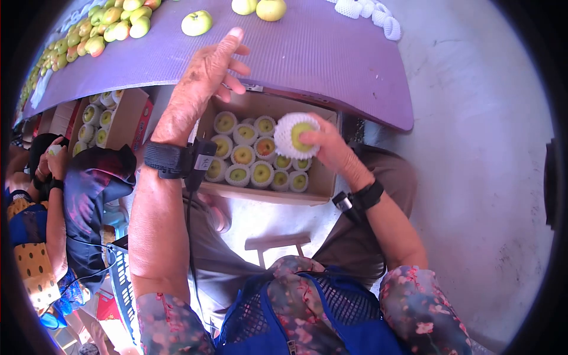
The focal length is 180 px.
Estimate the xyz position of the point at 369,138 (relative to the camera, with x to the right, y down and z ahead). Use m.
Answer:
(0.309, -0.162, 0.578)

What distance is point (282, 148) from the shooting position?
11.44 inches

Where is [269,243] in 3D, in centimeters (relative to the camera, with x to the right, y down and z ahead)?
(-5.2, 23.5, 69.2)

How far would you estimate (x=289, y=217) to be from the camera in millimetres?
729

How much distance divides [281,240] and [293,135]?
1.721 feet

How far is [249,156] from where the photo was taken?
58.9cm

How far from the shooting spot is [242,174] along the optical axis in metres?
0.566

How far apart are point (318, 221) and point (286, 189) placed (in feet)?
0.692

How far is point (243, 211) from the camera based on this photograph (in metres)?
0.692

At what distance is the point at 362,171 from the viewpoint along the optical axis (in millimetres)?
281

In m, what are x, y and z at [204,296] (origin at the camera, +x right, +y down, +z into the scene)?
(-0.135, 0.196, 0.250)

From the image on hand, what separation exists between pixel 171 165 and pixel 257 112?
46.6 centimetres

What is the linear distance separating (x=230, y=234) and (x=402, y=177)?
62.1 cm

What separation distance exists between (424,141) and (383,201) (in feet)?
0.778

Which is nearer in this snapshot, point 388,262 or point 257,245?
point 388,262

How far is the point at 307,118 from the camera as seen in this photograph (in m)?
0.281

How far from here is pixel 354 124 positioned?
689 millimetres

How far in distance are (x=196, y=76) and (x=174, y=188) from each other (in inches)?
4.81

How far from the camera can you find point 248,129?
58.6 cm
